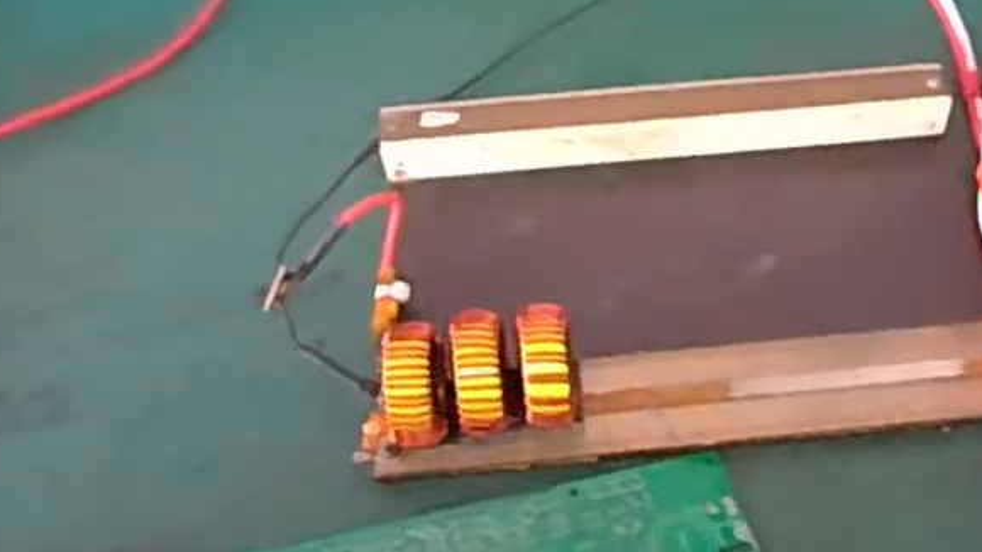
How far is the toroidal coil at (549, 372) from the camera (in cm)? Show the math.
Edges: (539, 303), (553, 428)
True size: about 5.5 cm
Apparent size = sqrt((553 - 539)^2 + (428 - 303)^2) = 126 px
Focal length: about 1130 px
Depth = focal length * true size / apparent size = 1130 * 5.5 / 126 = 49.3 cm
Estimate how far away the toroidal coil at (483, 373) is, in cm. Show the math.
Edges: (473, 309), (483, 436)
True size: about 5.5 cm
Apparent size = sqrt((483 - 473)^2 + (436 - 309)^2) = 127 px
Depth = focal length * true size / apparent size = 1130 * 5.5 / 127 = 48.9 cm
